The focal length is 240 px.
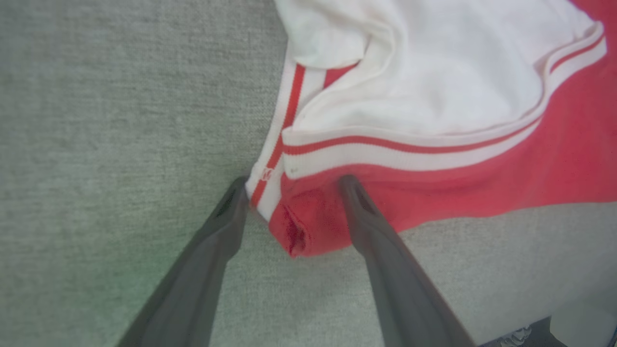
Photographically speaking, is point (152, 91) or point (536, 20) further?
point (536, 20)

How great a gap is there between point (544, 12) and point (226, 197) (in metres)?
0.18

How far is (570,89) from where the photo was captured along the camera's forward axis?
130 mm

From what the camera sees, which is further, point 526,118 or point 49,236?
point 526,118

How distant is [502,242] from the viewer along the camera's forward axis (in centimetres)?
14.4

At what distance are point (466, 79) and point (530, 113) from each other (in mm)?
45

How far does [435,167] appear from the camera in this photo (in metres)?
0.11

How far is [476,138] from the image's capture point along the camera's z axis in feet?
0.37

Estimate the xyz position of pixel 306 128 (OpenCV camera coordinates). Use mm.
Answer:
(0, -14, 92)

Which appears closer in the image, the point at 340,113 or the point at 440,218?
the point at 340,113

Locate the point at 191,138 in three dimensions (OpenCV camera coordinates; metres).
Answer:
(-0.042, -0.010, 0.085)

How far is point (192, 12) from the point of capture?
0.08 meters

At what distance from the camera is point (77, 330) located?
87 mm

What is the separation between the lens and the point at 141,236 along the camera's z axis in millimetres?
86

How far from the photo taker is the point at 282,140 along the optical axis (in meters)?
0.09

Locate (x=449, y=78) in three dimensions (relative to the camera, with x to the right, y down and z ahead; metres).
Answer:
(0.063, -0.038, 0.104)

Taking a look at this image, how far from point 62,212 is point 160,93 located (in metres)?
0.05

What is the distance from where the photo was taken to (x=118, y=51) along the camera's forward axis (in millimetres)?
76

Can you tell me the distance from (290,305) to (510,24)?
0.562ft

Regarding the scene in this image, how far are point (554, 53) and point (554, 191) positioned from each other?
8.5cm

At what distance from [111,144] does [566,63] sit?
0.723 feet
